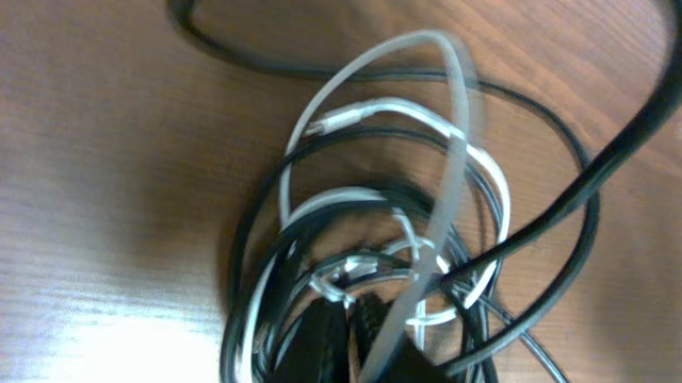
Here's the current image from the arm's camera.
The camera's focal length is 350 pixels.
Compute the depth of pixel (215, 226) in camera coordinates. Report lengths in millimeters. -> 130 millimeters
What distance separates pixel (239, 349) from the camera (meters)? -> 0.131 meters
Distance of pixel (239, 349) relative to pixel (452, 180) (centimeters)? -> 12.5 centimeters
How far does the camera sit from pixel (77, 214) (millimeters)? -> 111 millimeters
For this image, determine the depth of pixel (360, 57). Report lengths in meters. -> 0.150 meters
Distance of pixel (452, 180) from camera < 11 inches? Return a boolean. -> true
